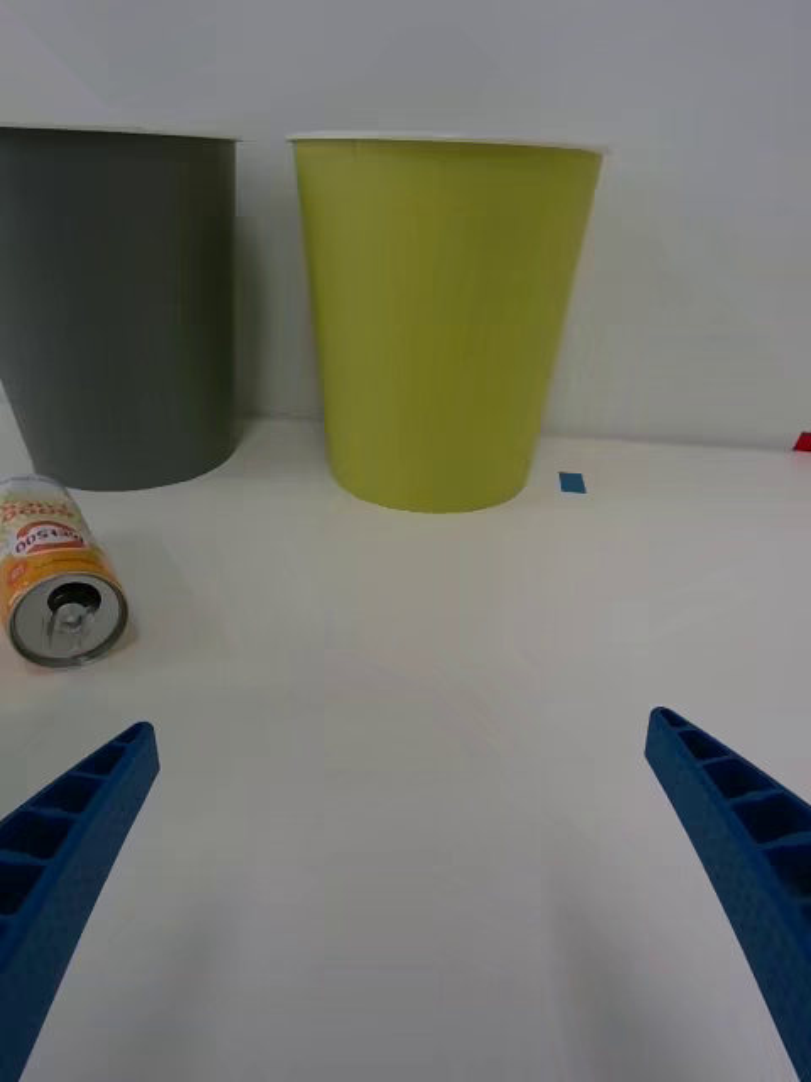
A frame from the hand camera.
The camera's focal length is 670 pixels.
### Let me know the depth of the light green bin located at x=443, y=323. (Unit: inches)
around 15.6 in

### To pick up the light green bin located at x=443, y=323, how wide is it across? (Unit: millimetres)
around 169 mm

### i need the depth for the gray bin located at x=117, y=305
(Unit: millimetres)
around 413 mm

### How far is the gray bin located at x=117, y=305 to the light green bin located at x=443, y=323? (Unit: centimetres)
around 20.5 cm

